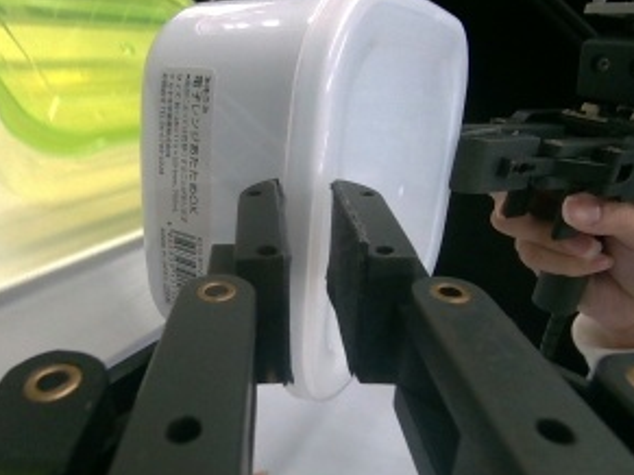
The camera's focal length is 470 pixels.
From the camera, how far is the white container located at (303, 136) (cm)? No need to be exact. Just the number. 12
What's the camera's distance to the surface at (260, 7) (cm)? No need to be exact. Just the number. 14
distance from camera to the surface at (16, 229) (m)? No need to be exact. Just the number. 0.37
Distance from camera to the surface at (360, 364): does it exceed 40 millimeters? yes
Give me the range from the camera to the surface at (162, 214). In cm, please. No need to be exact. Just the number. 17
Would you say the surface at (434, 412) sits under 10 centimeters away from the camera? yes
